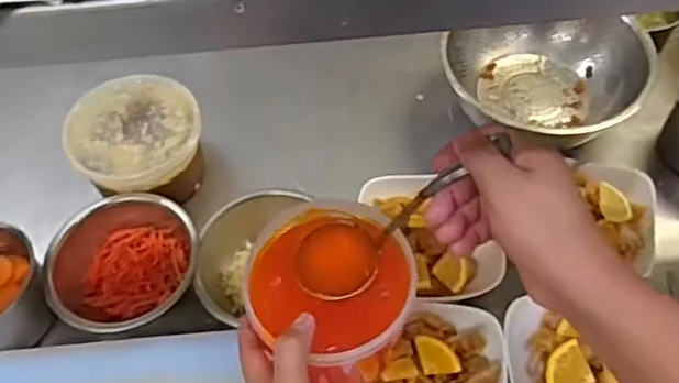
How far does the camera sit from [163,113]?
2.568 feet

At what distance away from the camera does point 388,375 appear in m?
0.623

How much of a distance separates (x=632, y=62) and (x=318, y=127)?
379 mm

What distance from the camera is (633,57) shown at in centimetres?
79.8

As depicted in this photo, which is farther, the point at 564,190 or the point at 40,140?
the point at 40,140

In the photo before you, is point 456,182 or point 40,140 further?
point 40,140

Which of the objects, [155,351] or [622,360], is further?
[155,351]

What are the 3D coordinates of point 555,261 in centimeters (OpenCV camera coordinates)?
(12.4, 4.0, 40.4)

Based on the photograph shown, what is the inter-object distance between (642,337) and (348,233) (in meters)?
0.214

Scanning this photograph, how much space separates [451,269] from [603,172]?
21.6 cm

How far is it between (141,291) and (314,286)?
0.282 meters

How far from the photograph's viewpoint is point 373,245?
51.7cm

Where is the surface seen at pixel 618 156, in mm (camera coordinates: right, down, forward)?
(350, -44, 884)

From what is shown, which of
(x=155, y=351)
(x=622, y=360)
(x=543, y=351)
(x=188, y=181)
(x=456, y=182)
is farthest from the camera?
(x=188, y=181)

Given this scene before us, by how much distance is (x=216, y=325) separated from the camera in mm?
696

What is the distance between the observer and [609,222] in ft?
2.338

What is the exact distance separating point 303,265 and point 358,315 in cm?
5.6

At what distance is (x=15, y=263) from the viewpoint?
0.738 meters

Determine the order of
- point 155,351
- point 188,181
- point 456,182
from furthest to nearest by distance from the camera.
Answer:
1. point 188,181
2. point 155,351
3. point 456,182

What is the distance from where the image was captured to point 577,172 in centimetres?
78.8

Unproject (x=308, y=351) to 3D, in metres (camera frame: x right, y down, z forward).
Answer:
(-0.021, 0.109, 0.479)

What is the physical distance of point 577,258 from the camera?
15.71 inches

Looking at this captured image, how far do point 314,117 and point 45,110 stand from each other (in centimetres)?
34.4
